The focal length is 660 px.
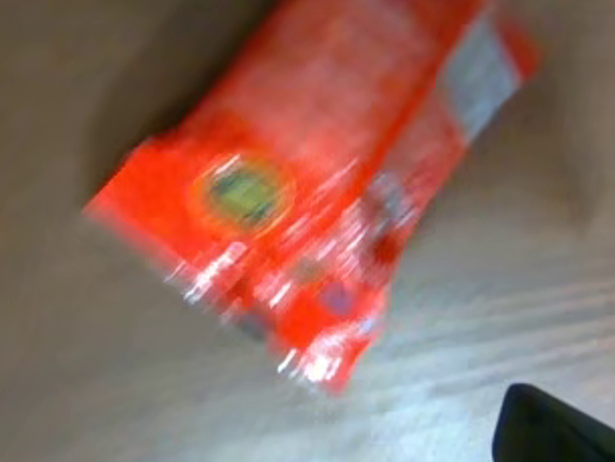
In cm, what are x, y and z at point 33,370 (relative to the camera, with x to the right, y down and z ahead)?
(-8.9, 4.6, 20.3)

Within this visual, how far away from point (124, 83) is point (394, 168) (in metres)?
0.10

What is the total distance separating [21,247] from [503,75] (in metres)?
0.19

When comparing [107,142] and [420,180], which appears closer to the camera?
[107,142]

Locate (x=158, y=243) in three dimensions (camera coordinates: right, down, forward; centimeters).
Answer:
(-5.0, 0.4, 21.7)

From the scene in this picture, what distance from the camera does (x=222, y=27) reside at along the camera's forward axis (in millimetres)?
224

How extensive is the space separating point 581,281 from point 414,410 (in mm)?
104

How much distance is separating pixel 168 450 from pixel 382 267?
10.1cm

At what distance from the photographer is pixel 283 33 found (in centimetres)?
21.8

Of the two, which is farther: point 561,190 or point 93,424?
point 561,190

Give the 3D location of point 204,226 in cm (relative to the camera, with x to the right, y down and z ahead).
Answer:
(-3.4, -0.1, 21.6)

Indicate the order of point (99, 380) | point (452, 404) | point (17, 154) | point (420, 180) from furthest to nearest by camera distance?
point (452, 404) → point (420, 180) → point (99, 380) → point (17, 154)

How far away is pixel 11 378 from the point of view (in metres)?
0.20

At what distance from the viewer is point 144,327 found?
222 millimetres

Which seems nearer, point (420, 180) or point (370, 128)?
point (370, 128)

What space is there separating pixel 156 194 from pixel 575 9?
0.21 metres

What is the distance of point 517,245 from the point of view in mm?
307

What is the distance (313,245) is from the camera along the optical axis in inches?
8.97

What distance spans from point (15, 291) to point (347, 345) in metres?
0.12

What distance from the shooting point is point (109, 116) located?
0.679ft

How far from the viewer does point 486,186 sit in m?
0.29

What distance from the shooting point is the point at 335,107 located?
0.722ft

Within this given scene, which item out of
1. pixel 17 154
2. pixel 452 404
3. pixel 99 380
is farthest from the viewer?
pixel 452 404
